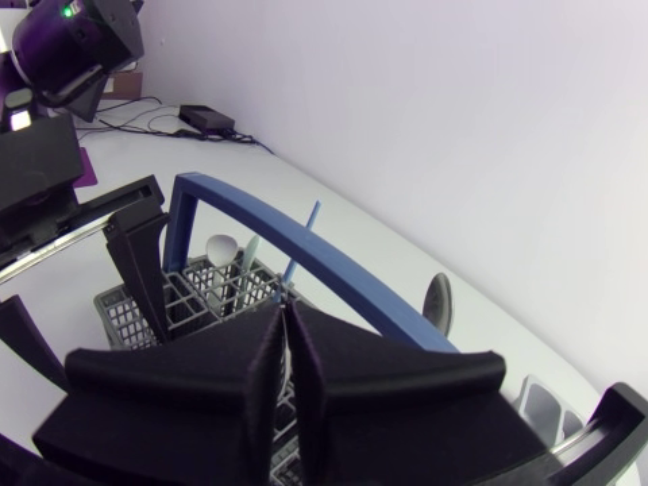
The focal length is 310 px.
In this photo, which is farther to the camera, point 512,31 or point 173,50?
point 173,50

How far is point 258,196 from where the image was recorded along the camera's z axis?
663mm

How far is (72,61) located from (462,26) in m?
0.710

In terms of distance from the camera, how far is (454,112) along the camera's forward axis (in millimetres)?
581

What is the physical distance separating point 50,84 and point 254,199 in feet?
0.422

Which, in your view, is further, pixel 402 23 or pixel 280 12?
pixel 280 12

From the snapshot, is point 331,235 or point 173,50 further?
point 173,50

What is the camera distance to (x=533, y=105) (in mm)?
463

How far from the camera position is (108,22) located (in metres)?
0.080

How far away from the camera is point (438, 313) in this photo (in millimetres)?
201

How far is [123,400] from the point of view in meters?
0.036

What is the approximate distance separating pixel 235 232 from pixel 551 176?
2.040 ft

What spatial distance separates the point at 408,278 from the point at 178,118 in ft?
3.356

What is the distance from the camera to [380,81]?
67.1cm

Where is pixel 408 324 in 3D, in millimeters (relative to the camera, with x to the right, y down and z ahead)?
(33, 32, 113)

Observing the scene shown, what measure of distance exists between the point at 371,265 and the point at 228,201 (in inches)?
17.63

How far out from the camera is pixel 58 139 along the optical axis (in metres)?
0.072

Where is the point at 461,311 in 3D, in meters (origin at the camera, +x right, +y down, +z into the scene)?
(0.259, 0.129, 0.528)

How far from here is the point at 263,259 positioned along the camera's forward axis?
480 millimetres

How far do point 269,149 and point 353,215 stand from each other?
1.388ft

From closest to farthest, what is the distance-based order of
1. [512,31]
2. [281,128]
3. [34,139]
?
[34,139], [512,31], [281,128]

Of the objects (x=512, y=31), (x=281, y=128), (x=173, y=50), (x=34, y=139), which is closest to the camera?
(x=34, y=139)

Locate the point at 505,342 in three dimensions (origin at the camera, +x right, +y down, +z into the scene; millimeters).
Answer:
(346, 188, 485)
